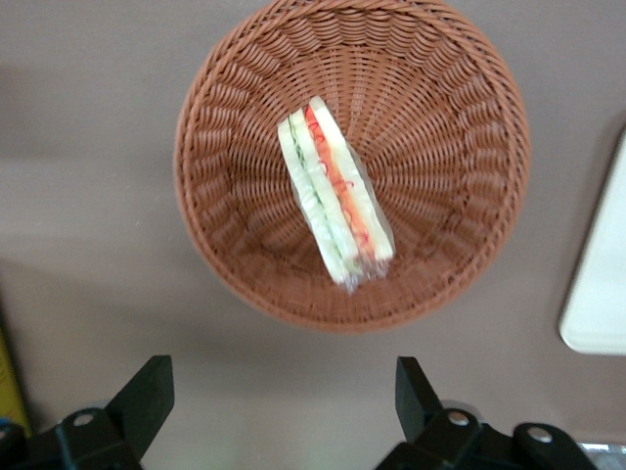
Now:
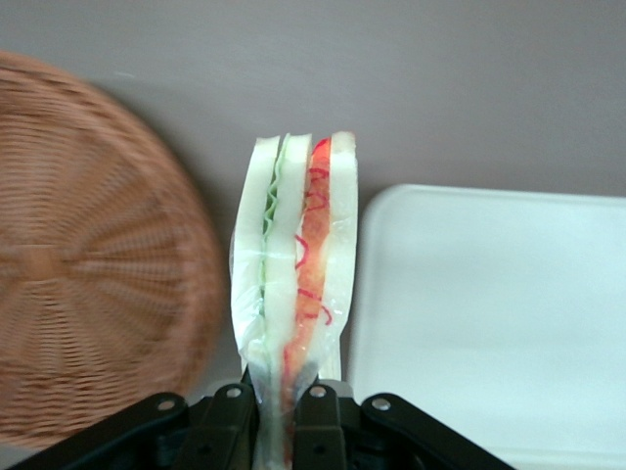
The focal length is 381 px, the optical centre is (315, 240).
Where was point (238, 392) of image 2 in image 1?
on the gripper
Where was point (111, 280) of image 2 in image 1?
[391, 192]
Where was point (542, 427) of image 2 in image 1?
out of view
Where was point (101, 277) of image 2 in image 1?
[382, 189]
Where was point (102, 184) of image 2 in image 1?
[400, 105]
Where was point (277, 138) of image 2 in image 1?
moved
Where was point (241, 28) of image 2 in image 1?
out of view
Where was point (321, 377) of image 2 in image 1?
on the gripper
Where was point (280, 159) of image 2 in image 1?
moved
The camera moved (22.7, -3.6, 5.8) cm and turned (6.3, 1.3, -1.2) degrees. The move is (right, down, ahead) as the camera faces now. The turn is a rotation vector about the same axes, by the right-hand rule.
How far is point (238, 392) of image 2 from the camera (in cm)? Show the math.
In image 1: it moves with the camera, so can't triangulate
Estimated depth ≈ 11.6 cm
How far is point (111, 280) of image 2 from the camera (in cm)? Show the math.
In image 1: (391, 192)
Lens distortion: small
With the camera's turn undone = (391, 192) rotated by (-6.3, -1.3, 1.2) degrees = (382, 236)
Shift in x = 382 - 111 = 271 px
Pixels from centre = 382 - 315 = 67 px
Depth = (focal length * move right - pixels from centre * move ahead) / shift = (381 * 22.7 - 67 * 5.8) / 271 = (8648.7 - 388.6) / 271 = 8260.1 / 271 = 30.5 cm
